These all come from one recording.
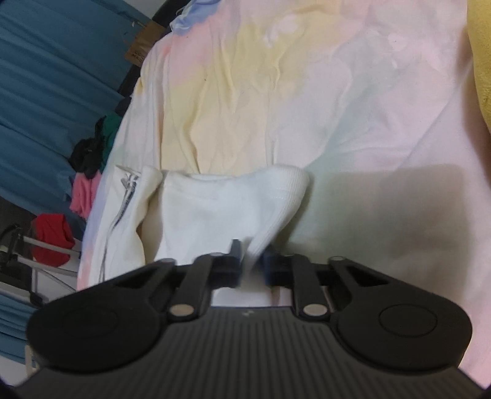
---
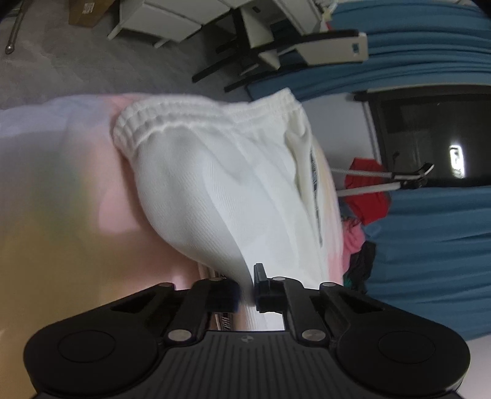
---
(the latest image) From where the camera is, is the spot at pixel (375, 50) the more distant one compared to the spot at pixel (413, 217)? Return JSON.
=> {"result": false}
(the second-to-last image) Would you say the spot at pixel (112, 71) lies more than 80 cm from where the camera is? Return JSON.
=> {"result": true}
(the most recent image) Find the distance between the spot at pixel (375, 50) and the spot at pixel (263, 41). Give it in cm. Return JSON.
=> {"result_cm": 89.3}
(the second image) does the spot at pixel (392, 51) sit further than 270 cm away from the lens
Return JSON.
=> {"result": false}
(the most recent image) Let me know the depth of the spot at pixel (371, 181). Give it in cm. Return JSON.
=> {"result_cm": 125.8}
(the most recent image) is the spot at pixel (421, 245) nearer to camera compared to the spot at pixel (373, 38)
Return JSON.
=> {"result": false}
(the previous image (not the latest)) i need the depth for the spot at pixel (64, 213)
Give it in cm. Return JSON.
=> {"result_cm": 120.6}
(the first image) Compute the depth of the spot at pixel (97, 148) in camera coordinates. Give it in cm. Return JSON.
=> {"result_cm": 106.3}
